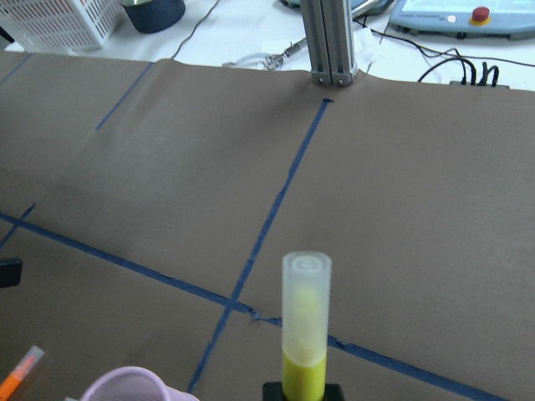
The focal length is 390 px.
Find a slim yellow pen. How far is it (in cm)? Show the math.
Position in the image: (305, 269)
Opposite edges: (283, 326), (327, 326)
Size in pixels = 327 - 283 = 44 px
Actual size ~ 1.5 cm
Distance = focal length * actual size / size in pixels = 390 * 1.5 / 44 = 13.3 cm
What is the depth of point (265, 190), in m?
0.53
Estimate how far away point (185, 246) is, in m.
0.50
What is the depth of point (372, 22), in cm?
84.4
